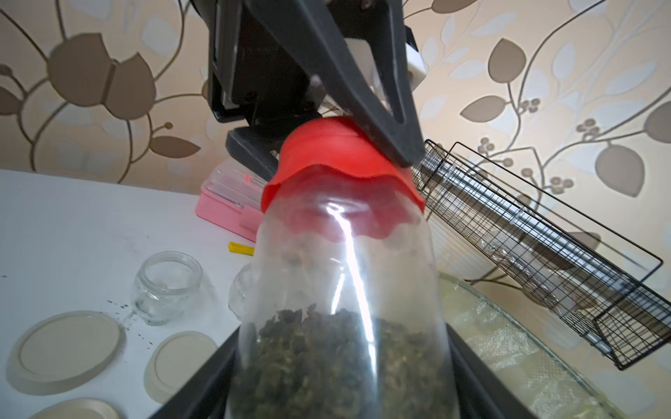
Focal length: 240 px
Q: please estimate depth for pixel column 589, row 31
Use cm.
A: About 46.2 centimeters.
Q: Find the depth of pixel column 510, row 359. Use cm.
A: About 31.8 centimeters.
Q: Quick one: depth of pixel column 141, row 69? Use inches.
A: About 20.3 inches.
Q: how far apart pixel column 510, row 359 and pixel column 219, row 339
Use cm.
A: About 42.6 centimeters.
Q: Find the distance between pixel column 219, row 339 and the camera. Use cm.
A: About 37.4 centimeters.
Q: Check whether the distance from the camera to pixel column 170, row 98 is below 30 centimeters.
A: No.
